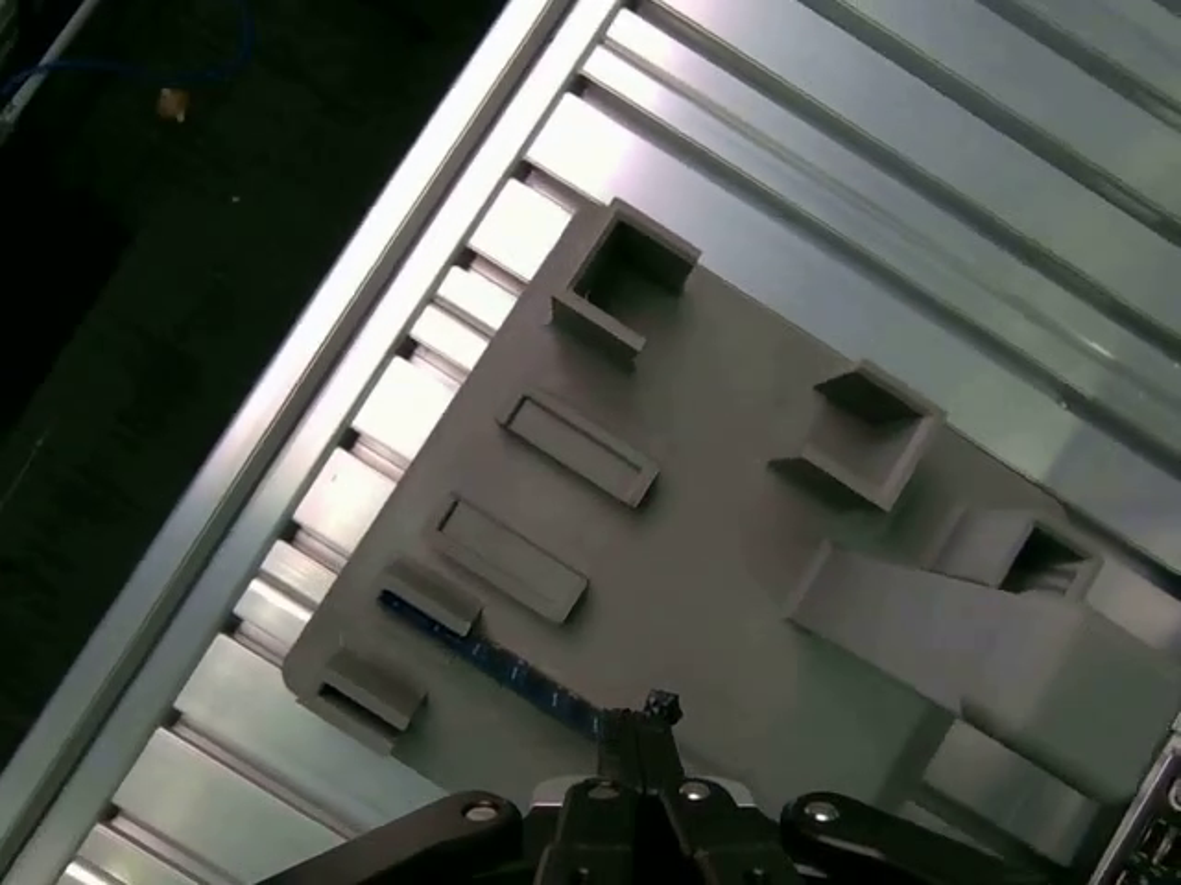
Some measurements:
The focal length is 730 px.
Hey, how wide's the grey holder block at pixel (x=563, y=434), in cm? 1.8 cm
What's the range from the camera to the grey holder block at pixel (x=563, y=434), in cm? 25.3 cm
